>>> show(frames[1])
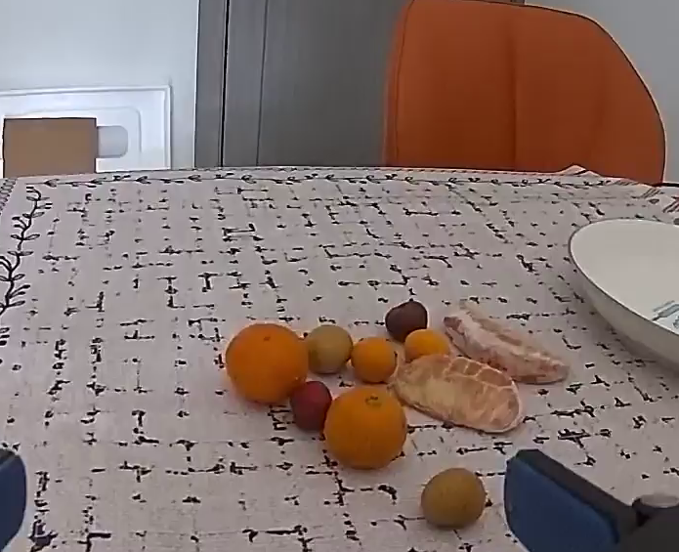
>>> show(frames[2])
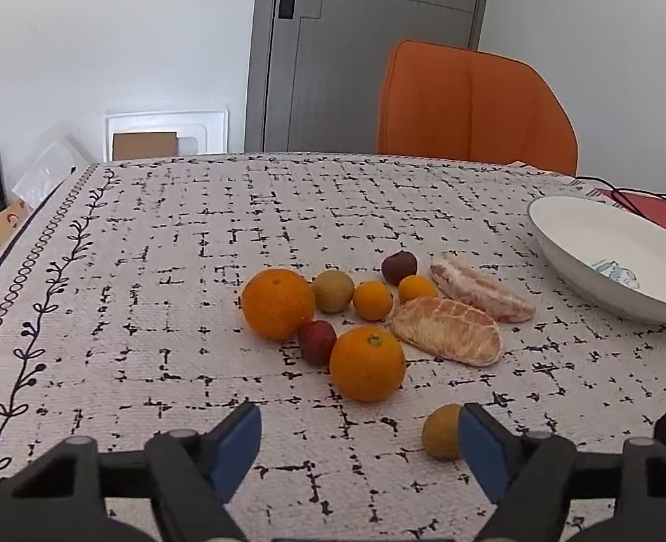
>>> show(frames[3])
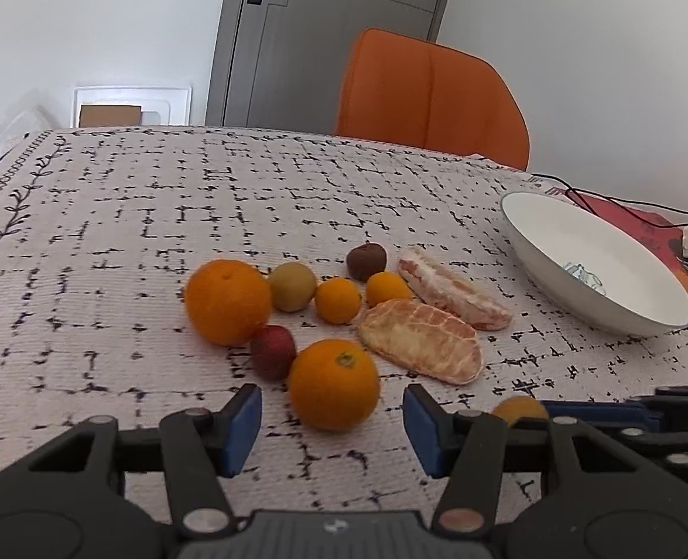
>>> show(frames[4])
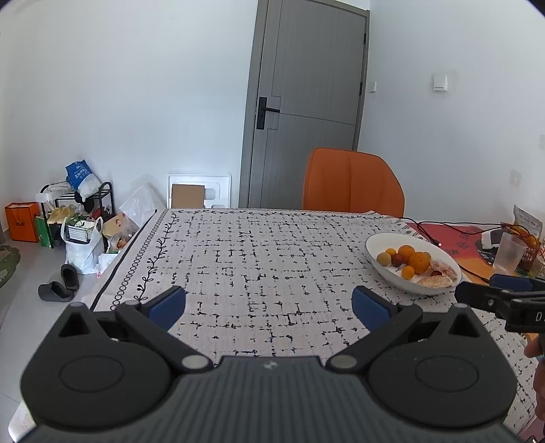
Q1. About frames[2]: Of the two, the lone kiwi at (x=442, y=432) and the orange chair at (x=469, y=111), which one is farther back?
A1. orange chair

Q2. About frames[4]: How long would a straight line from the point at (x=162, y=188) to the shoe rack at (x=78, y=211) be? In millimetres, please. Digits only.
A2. 714

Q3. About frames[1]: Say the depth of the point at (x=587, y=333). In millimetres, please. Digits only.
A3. 460

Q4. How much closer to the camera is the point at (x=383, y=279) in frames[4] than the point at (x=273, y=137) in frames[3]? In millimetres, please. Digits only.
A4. 71

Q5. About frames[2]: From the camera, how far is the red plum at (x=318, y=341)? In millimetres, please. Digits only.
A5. 247

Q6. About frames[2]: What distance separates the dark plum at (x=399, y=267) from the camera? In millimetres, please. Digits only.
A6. 326

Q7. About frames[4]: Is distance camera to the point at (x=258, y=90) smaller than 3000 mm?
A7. yep

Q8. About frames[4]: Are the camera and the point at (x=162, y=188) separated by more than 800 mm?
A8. yep

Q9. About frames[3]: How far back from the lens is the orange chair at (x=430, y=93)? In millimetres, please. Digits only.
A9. 840

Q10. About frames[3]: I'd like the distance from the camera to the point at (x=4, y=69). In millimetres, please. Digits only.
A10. 1124

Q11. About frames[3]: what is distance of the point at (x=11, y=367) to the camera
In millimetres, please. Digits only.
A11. 150

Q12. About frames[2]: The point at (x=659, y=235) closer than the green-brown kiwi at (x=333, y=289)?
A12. nope

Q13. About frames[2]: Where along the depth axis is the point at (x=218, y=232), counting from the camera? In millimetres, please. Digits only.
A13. 370

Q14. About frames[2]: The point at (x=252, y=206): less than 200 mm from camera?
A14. nope

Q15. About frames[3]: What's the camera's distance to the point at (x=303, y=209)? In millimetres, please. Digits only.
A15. 326

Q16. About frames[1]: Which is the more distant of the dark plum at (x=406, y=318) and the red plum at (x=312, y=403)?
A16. dark plum

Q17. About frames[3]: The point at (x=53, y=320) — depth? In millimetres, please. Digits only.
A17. 179

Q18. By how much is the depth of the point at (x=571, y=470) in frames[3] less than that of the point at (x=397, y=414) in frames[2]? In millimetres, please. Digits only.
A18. 159

